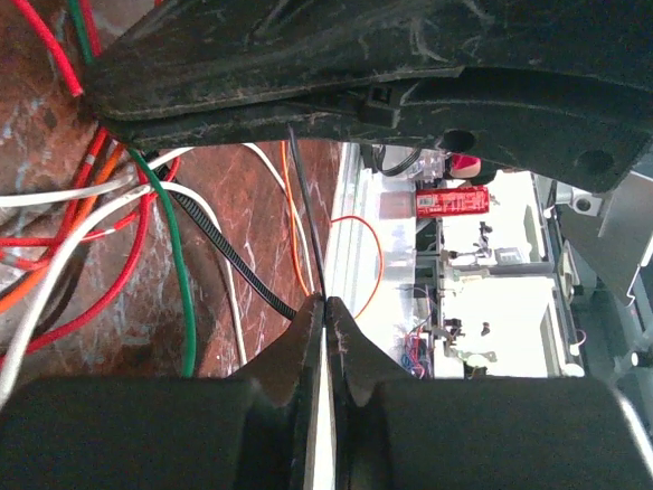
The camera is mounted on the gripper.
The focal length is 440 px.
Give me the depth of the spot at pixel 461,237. The depth is 3403 millimeters.
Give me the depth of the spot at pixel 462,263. The depth is 3185 millimeters.
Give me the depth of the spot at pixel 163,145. The depth is 94 millimeters.
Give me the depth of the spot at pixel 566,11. The depth is 76 millimeters.
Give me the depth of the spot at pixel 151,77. The depth is 83 millimeters.
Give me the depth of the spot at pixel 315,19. The depth is 85 millimeters.
